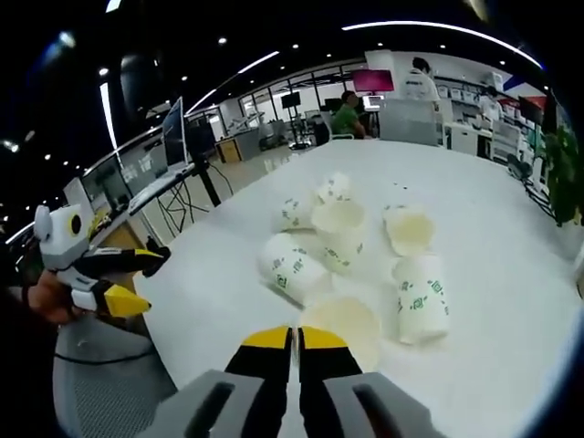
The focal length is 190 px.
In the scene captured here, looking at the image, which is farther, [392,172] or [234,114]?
[234,114]

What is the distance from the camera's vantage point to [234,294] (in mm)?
280

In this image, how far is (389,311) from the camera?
200 mm

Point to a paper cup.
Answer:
(342, 323)

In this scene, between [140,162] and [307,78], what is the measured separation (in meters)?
5.122

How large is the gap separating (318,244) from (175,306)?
285mm

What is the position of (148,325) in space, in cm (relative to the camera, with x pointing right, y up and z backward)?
(-26.8, -17.2, -24.5)

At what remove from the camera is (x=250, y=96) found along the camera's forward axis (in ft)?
15.028

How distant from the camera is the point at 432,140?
976mm

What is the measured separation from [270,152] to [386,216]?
4.535 meters

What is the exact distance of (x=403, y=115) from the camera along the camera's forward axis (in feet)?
3.393

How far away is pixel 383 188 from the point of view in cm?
44.7

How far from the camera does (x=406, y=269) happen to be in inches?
6.93

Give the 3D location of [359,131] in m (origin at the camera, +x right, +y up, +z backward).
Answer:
(0.744, 1.126, -1.837)

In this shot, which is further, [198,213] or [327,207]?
[198,213]

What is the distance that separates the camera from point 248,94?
4.564 meters

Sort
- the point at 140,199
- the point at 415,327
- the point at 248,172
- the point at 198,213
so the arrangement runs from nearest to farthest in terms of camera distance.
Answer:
the point at 415,327 → the point at 140,199 → the point at 198,213 → the point at 248,172

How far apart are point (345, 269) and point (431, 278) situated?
0.426 feet
